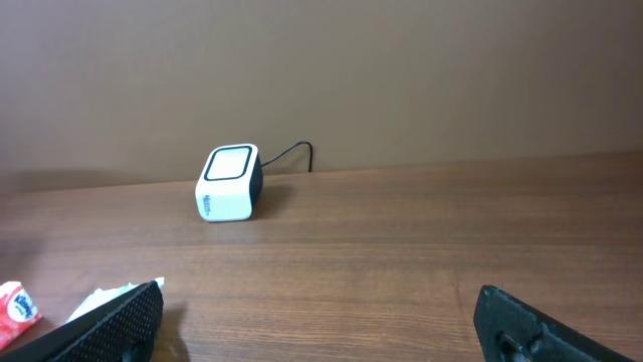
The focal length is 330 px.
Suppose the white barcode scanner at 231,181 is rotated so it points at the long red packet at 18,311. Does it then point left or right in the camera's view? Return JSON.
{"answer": "left"}
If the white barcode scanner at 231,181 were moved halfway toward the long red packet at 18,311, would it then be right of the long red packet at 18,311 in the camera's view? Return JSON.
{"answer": "yes"}
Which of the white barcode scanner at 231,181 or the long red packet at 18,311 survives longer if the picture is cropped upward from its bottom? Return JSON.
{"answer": "the white barcode scanner"}
